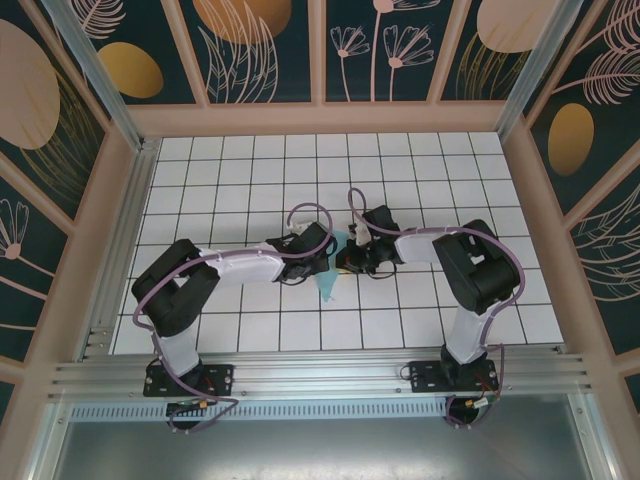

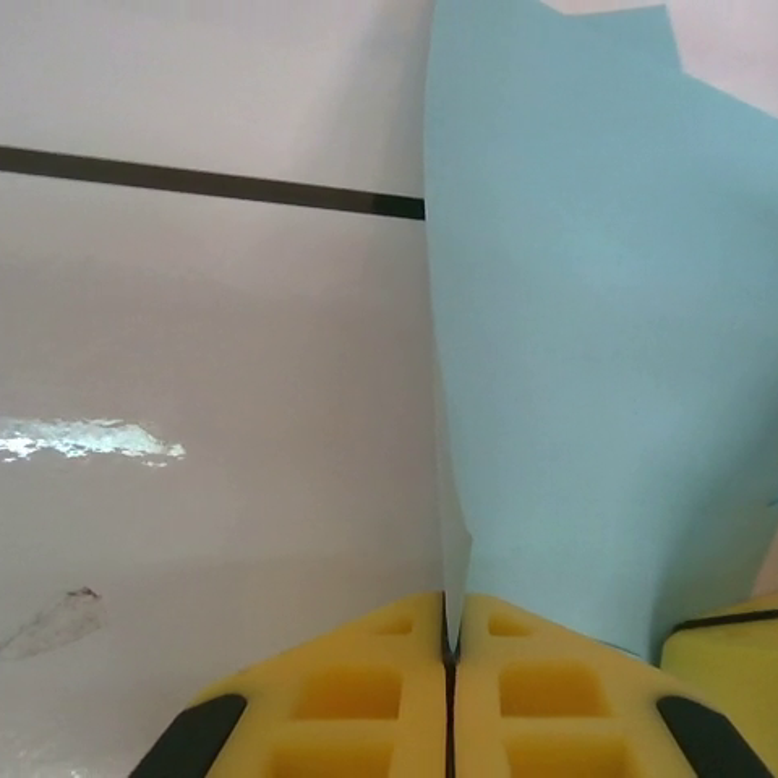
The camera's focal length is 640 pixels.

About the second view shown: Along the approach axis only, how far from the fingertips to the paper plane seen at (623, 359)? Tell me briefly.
Around 43 mm to go.
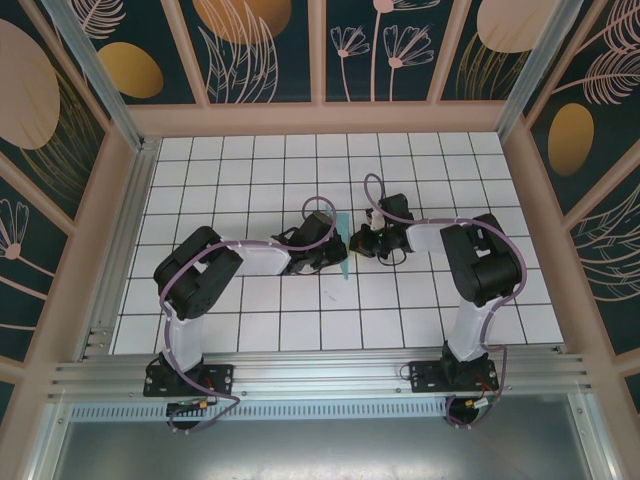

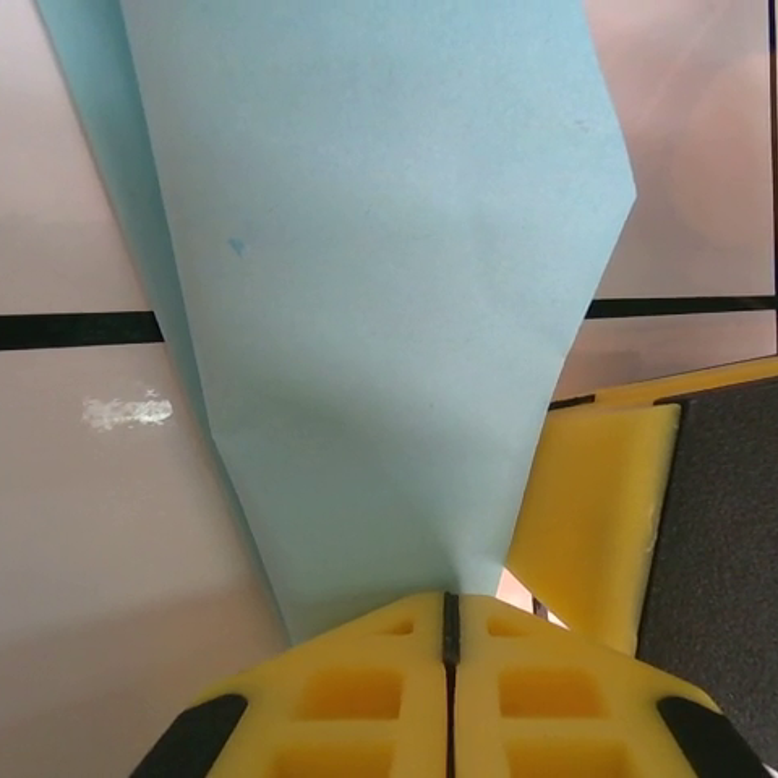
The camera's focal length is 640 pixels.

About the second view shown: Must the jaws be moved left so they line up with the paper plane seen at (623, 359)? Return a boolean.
false
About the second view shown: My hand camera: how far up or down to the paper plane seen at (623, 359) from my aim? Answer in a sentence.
Nudge it 24 mm up.
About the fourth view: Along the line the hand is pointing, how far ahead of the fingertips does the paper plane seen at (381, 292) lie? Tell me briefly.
Roughly 15 mm.
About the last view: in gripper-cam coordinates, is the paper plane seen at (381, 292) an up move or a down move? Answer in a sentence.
Shift up.
